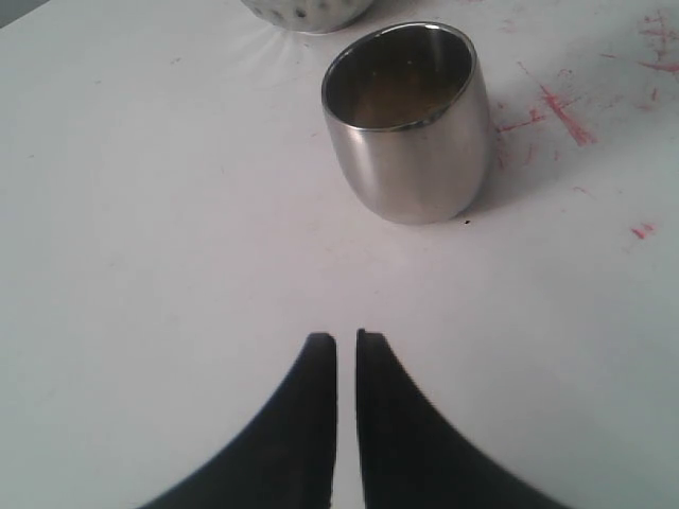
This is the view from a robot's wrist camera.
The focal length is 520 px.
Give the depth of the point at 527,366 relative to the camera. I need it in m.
0.274 metres.

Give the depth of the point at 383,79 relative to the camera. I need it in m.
0.368 metres.

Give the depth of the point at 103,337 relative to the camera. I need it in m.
0.362 metres.

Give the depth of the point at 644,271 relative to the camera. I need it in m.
0.291 metres.

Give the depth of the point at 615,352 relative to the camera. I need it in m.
0.267 metres.

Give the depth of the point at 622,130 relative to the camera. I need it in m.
0.357 metres.

